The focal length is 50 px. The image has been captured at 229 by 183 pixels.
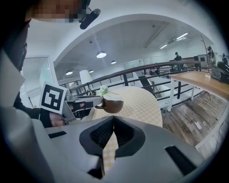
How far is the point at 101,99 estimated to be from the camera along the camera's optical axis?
19.9 centimetres

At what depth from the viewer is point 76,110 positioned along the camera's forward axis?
13.6 centimetres

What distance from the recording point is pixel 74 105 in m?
0.133

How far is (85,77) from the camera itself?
0.645 m

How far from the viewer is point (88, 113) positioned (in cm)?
18.5

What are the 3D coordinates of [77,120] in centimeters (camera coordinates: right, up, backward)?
(-13.0, -10.7, -15.3)

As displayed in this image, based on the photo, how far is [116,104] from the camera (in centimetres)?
21.4

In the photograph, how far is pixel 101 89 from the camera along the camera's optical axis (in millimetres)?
653

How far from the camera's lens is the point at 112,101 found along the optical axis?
21.0cm

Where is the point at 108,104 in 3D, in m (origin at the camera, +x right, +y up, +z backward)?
(-0.023, -0.054, -0.211)
